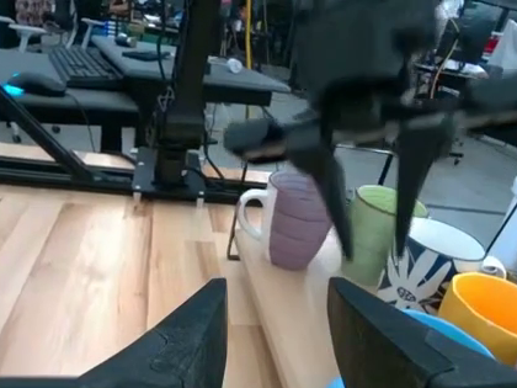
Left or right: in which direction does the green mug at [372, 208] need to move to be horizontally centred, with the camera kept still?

Left.

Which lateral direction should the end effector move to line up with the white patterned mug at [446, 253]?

Right.

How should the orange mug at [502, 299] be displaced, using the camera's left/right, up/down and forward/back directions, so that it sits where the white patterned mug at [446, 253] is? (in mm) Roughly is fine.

Left: 46 millimetres, up: 42 millimetres, forward: 13 millimetres.

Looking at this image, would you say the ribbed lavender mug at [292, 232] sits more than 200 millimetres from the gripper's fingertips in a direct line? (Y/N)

Y.

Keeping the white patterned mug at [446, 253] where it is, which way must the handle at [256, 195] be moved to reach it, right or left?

Right.

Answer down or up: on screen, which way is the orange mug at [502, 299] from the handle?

Down.

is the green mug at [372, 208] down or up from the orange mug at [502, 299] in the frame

Up.

